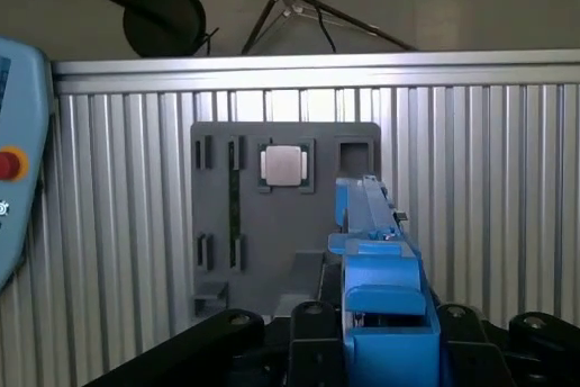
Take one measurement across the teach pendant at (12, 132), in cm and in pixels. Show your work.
True size ≈ 24.5 cm
Endpoints: (12, 41), (12, 271)
Size in pixels = 271 - 41 = 230 px
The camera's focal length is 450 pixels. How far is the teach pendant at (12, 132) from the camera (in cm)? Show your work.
Distance from the camera = focal length × true size / size in pixels = 450 × 24.5 / 230 = 47.9 cm
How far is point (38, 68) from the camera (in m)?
0.45
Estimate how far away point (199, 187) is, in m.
0.48
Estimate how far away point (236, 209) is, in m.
0.48
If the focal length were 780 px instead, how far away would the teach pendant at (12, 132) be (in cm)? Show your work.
Distance from the camera = focal length × true size / size in pixels = 780 × 24.5 / 230 = 83.1 cm
